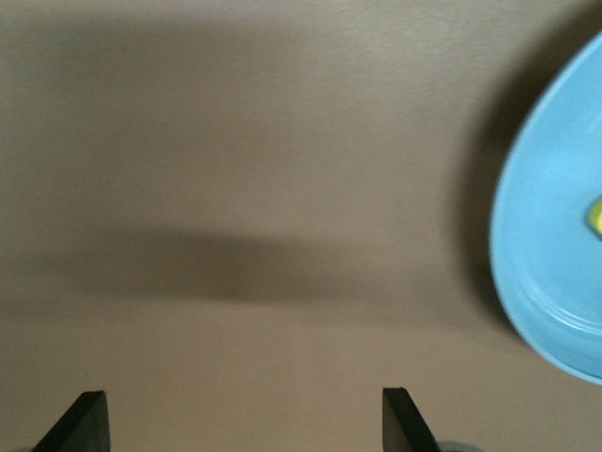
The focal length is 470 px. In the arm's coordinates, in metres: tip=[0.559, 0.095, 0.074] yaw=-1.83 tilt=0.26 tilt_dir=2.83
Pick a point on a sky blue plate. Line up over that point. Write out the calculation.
Sky blue plate: at (589, 140)
Where the gripper would land: (256, 288)
Error right in the image ≈ 0.149 m
Error up in the image ≈ 0.075 m
Image right, in the arm's axes = (cos(yaw), sin(yaw)) = (cos(-1.83), sin(-1.83)) = (-0.256, -0.967)
Image up, in the arm's axes = (-sin(yaw), cos(yaw)) = (0.967, -0.256)
Move = error right * image right + error up * image up = 0.149 * (-0.256, -0.967) + 0.075 * (0.967, -0.256) = (0.034, -0.163) m
Target = tip + move = (0.559, 0.095) + (0.034, -0.163) = (0.593, -0.068) m
Distance to move = sqrt(0.034^2 + (-0.163)^2) = 0.167 m
Lined up before the move (within 0.02 m)? 0.167 >= 0.02, so no
